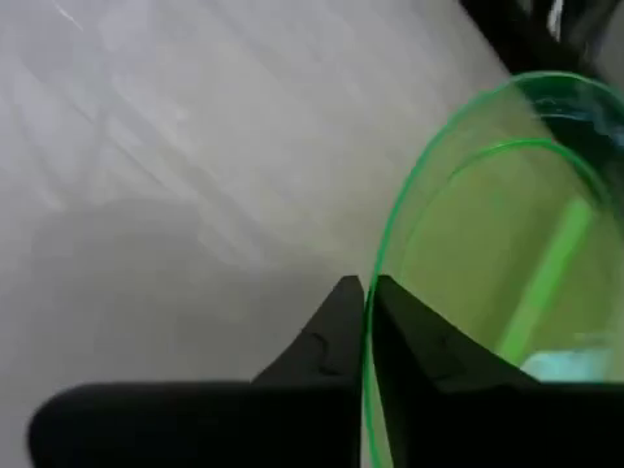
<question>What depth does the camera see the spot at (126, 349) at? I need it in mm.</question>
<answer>about 105 mm</answer>
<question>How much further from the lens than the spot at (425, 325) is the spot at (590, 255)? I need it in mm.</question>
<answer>about 86 mm</answer>
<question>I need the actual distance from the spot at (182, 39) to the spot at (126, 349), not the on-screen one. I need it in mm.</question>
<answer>about 82 mm</answer>
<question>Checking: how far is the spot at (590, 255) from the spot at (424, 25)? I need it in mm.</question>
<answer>about 109 mm</answer>
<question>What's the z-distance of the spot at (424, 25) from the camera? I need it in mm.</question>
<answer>about 144 mm</answer>
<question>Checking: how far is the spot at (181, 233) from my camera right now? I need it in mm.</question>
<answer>about 111 mm</answer>
